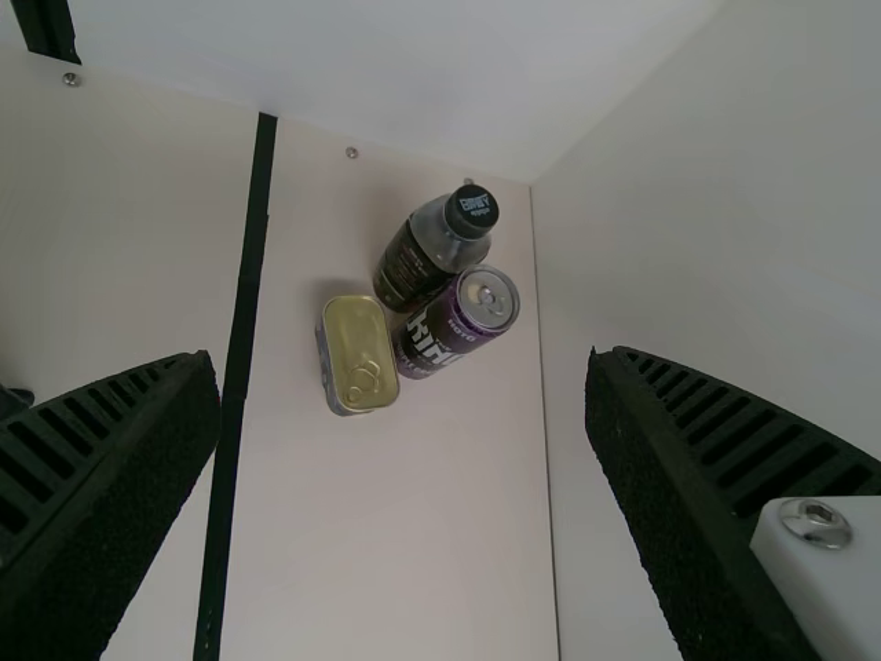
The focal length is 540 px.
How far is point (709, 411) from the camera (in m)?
0.085
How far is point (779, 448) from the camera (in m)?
0.076
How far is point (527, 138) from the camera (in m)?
0.592
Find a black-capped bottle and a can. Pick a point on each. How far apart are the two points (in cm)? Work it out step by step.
Black-capped bottle: at (442, 240), depth ≈ 42.8 cm
Can: at (478, 306), depth ≈ 40.3 cm
Gap in the image plane ≈ 6.0 cm
Depth gap = 42.8 − 40.3 = 2.5 cm
Total distance = √(gap in the image plane² + depth gap²) = √(6.0² + 2.5²) = 6.5 cm
